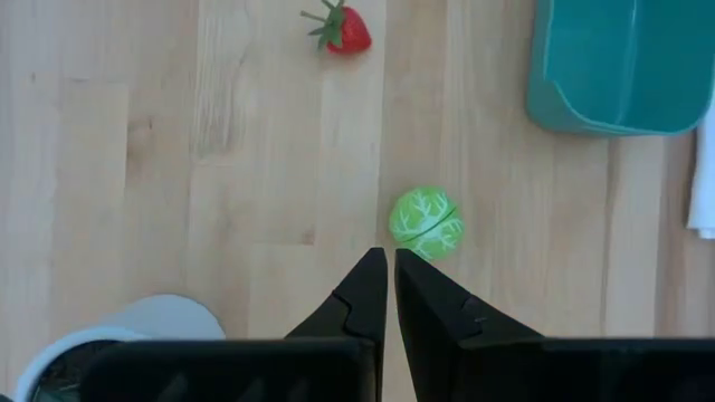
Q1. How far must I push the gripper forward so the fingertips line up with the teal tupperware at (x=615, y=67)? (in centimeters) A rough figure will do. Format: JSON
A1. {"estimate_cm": 21}

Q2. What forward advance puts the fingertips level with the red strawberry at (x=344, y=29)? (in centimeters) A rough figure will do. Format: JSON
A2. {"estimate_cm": 18}

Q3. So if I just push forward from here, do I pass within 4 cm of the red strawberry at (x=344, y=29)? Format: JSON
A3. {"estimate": false}

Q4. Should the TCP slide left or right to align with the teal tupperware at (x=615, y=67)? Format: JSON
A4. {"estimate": "right"}

